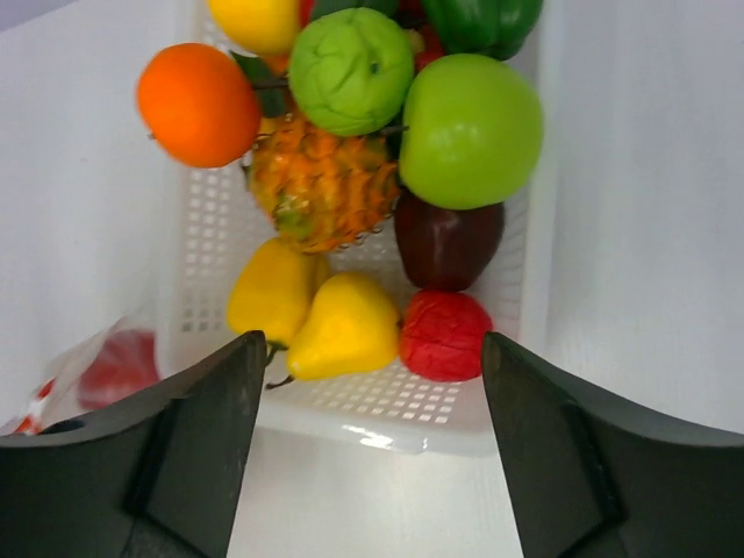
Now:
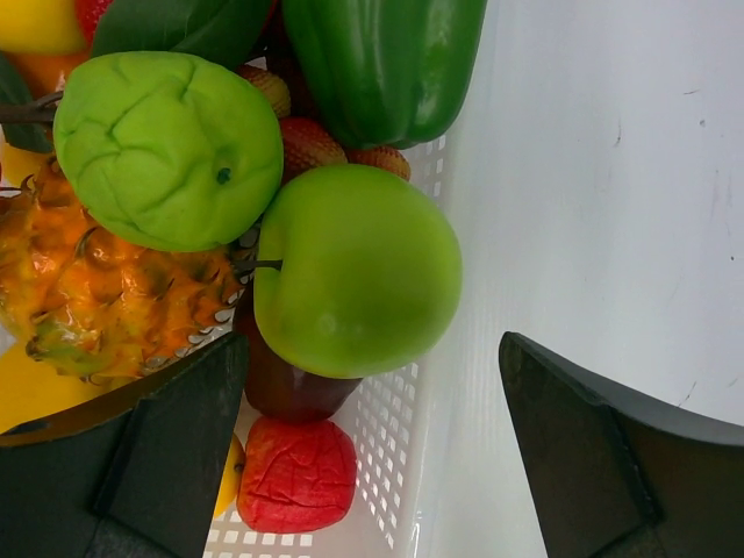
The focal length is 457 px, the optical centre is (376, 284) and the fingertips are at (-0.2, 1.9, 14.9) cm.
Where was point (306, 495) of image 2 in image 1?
[448, 338]
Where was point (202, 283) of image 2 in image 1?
[370, 172]
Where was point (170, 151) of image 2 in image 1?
[344, 51]
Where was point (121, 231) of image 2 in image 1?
[321, 116]
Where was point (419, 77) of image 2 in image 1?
out of view
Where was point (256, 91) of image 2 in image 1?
[393, 21]
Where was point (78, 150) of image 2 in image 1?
[300, 68]
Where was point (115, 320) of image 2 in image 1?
[318, 194]
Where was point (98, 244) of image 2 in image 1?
[309, 145]
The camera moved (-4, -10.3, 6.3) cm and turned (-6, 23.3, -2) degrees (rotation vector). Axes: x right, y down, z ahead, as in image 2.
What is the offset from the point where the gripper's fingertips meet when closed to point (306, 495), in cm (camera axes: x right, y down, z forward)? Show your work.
Match in image 1: (448, 338)
Lens distortion: small
Corrected for the turn = (448, 338) rotated by (6, -23.3, 2) degrees = (258, 289)
Shift in y = 289 - 495 = -206 px
Pixels from centre = 289 - 284 = 5 px
Depth = (focal length * move down - pixels from centre * move ahead) / shift = (457 * (-10.3) - 5 * 6.3) / (-206) = (-4707.1 - 31.5) / (-206) = -4738.6 / (-206) = 23.0 cm
Right of the camera ≈ -3.6 cm
Down from the camera ≈ 10.8 cm
Offset = (right, down, depth) - fingertips = (-3.6, 10.8, 23.0) - (-0.2, 1.9, 14.9) = (-3.4, 8.9, 8.1) cm
Between the fingers? no
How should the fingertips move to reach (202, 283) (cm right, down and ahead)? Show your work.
Match in image 1: (370, 172)
Lens distortion: small
Corrected for the turn = (370, 172) rotated by (6, -23.3, 2) degrees = (174, 102)
Shift in y = 102 - 283 = -181 px
Pixels from centre = 102 - 284 = -182 px
Depth = (focal length * move down - pixels from centre * move ahead) / shift = (457 * (-10.3) - (-182) * 6.3) / (-181) = (-4707.1 - (-1146.6)) / (-181) = -3560.5 / (-181) = 19.7 cm
Right of the camera = (x - centre x) * depth / focal length = (202 - 376) * 19.7 / 457 = -7.5 cm
Down from the camera = (y - centre y) * depth / focal length = (283 - 284) * 19.7 / 457 = 0.0 cm
Offset = (right, down, depth) - fingertips = (-7.5, 0.0, 19.7) - (-0.2, 1.9, 14.9) = (-7.3, -1.9, 4.8) cm
Between the fingers? no
